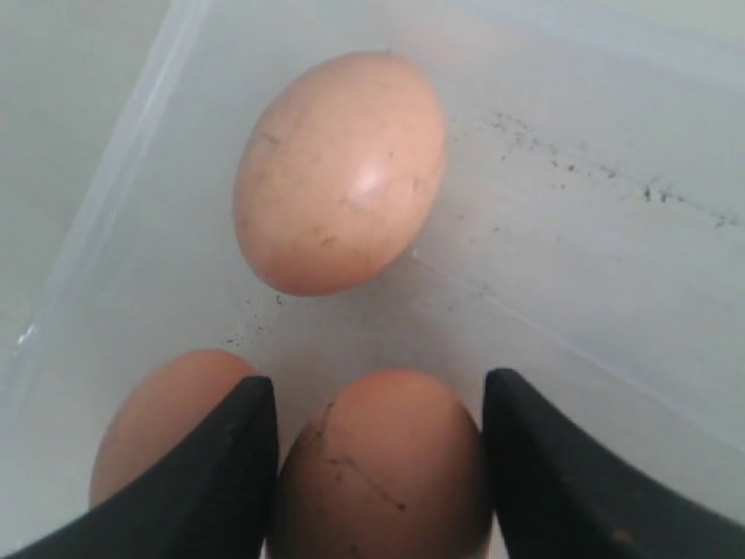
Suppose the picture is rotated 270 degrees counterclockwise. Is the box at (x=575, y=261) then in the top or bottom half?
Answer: bottom
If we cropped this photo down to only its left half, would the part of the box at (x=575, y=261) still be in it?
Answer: no
